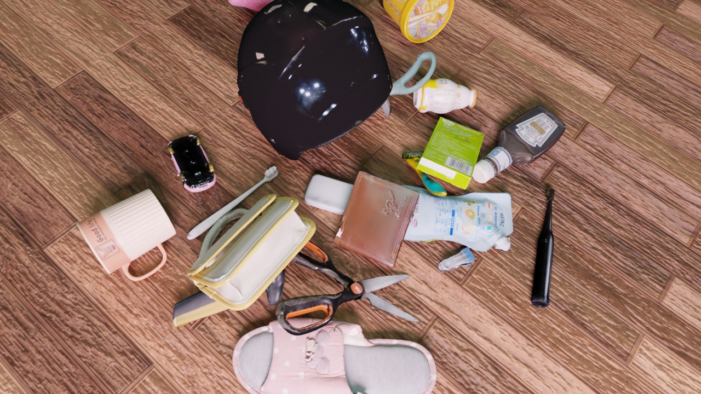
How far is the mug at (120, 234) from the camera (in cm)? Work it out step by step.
Opposite edges: (96, 258), (170, 219)
Actual size ≈ 12.0 cm
Size in pixels = √((170 − 96)² + (258 − 219)²) = 84 px
Focal length ≈ 500 px
Depth = focal length × actual size ÷ size in pixels = 500 × 12.0 ÷ 84 = 71.4 cm
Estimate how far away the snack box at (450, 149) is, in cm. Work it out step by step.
Opposite edges: (463, 125), (441, 180)
Actual size ≈ 9.9 cm
Size in pixels = √((463 − 441)² + (180 − 125)²) = 59 px
Depth = focal length × actual size ÷ size in pixels = 500 × 9.9 ÷ 59 = 83.9 cm
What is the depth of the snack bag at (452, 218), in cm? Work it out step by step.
Opposite edges: (410, 219), (512, 227)
Actual size ≈ 16.3 cm
Size in pixels = √((512 − 410)² + (227 − 219)²) = 102 px
Depth = focal length × actual size ÷ size in pixels = 500 × 16.3 ÷ 102 = 79.9 cm
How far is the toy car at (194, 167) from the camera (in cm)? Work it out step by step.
Opposite edges: (181, 137), (203, 190)
Actual size ≈ 9.4 cm
Size in pixels = √((203 − 181)² + (190 − 137)²) = 57 px
Depth = focal length × actual size ÷ size in pixels = 500 × 9.4 ÷ 57 = 82.5 cm
